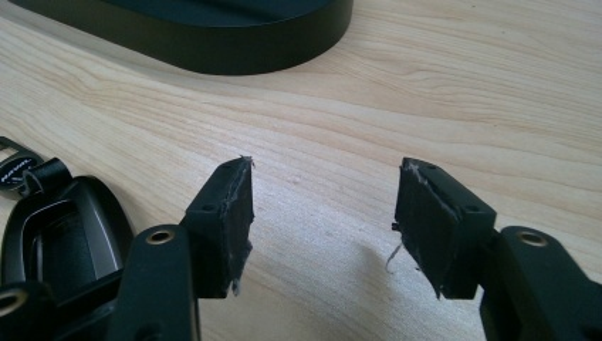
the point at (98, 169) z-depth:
14 cm
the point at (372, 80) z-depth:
18 cm
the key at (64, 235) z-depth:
11 cm
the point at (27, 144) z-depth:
15 cm
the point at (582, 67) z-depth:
19 cm
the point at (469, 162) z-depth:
14 cm
